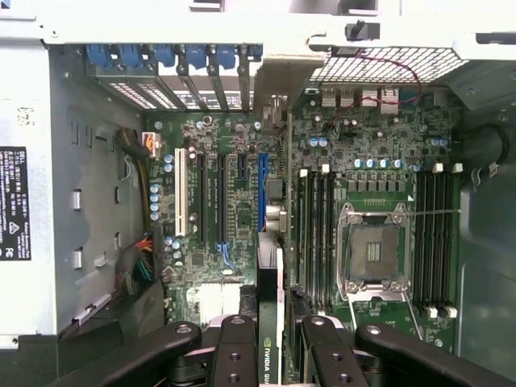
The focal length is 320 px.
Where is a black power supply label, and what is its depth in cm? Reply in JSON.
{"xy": [14, 223], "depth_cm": 17.7}
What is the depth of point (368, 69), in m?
0.251
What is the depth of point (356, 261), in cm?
32.9
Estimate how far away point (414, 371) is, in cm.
8.7
